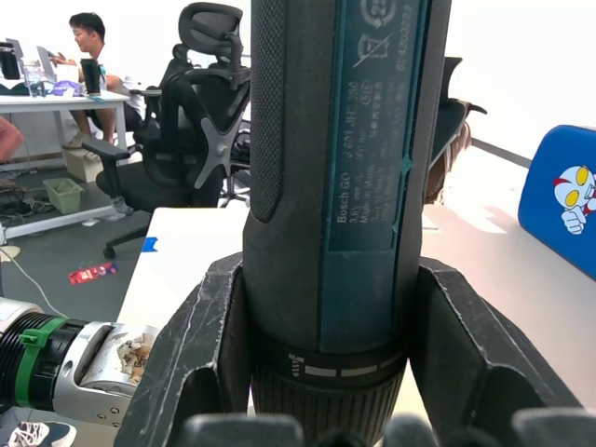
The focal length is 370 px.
### Camera distance of pixel (287, 284) (centimetres)? A rough figure will do. Digits only.
7

### Camera distance of pixel (335, 230) (centimetres)? A rough figure will do. Digits only.
6

### Camera distance of the barrel at (336, 185) (centimetres)? A rough figure will do. Digits only.
6

### Camera distance of pixel (318, 310) (centimetres)? A rough figure will do. Digits only.
7

### Camera distance of pixel (271, 206) (centimetres)? A rough figure will do. Digits only.
6

### Camera distance of pixel (141, 305) (centimetres)? A rough figure will do. Digits only.
39

